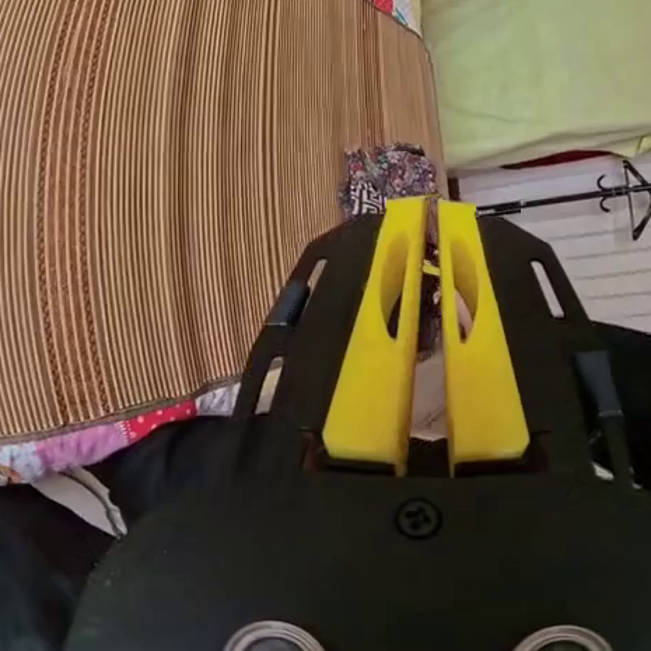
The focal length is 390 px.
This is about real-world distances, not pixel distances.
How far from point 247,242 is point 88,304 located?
289 millimetres

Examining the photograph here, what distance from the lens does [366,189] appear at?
88.7 centimetres

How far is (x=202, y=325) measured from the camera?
0.646 meters

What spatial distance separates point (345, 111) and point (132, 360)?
699mm

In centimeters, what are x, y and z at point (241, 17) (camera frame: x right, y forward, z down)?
(-20.2, 61.1, -56.1)

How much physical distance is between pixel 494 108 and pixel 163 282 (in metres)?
1.898

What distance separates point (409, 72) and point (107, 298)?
3.416 ft

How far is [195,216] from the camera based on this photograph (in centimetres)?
61.8

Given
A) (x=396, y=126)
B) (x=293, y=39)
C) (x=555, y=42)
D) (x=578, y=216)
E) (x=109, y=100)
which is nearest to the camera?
(x=109, y=100)

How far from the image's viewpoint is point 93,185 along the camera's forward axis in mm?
493

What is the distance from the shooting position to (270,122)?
2.306 feet

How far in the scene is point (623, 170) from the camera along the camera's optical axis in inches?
66.53

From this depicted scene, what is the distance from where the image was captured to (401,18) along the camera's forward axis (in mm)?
978

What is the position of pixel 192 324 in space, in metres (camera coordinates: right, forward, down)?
(-0.209, 0.629, 0.005)

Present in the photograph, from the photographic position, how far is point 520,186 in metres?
2.143

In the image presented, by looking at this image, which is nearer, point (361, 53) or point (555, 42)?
point (361, 53)

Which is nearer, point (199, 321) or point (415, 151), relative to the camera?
point (199, 321)

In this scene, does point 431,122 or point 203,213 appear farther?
point 431,122

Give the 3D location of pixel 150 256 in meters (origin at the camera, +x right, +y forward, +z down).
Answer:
(-0.262, 0.570, -0.086)

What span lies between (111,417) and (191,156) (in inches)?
16.03

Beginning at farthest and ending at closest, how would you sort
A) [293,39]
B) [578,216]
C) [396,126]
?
[578,216], [396,126], [293,39]

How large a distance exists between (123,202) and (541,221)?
2.338 meters

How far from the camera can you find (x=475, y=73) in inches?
67.17
